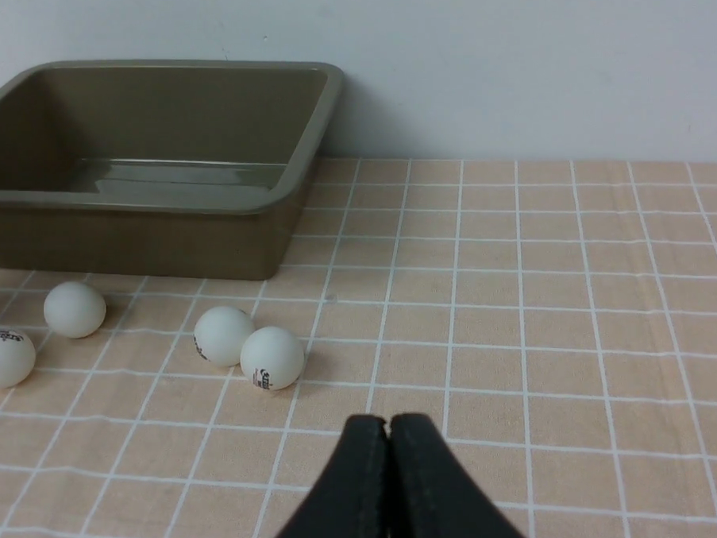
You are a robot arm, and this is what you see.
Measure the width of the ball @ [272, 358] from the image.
About 3.9 centimeters

